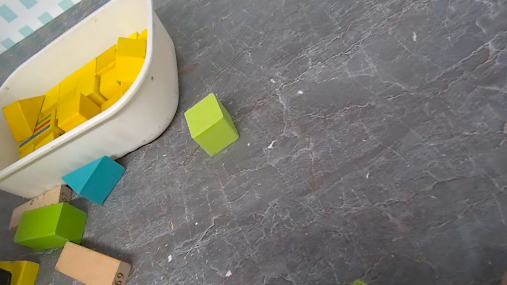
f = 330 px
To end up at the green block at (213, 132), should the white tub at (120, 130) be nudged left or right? right
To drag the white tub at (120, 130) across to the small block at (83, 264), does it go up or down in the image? down
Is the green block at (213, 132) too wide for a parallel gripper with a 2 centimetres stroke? yes
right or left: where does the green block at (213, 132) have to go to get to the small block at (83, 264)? left
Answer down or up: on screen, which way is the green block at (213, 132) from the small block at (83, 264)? up
